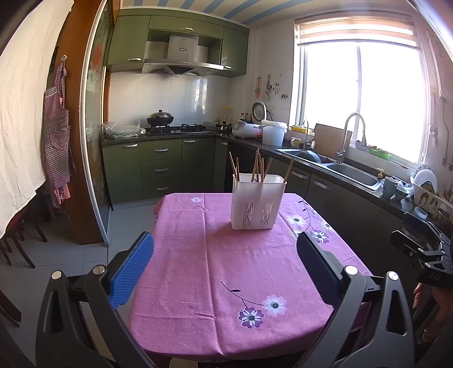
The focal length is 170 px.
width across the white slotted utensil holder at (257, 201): 139 mm.
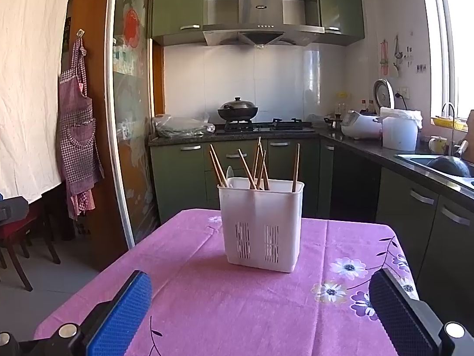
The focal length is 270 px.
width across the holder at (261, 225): 137 mm.
